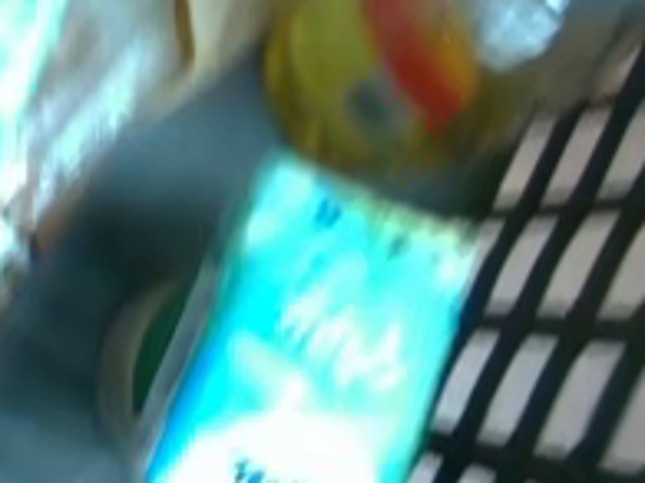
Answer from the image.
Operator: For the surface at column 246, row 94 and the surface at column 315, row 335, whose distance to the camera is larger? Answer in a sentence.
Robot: Out of the surface at column 246, row 94 and the surface at column 315, row 335, the one further from the camera is the surface at column 246, row 94.
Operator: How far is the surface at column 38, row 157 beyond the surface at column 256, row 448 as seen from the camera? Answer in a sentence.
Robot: The difference in camera distance, the surface at column 38, row 157 minus the surface at column 256, row 448, is 63 mm.
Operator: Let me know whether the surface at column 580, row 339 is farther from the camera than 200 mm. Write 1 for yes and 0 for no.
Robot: 1
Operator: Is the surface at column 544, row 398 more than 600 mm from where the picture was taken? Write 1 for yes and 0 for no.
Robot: 0
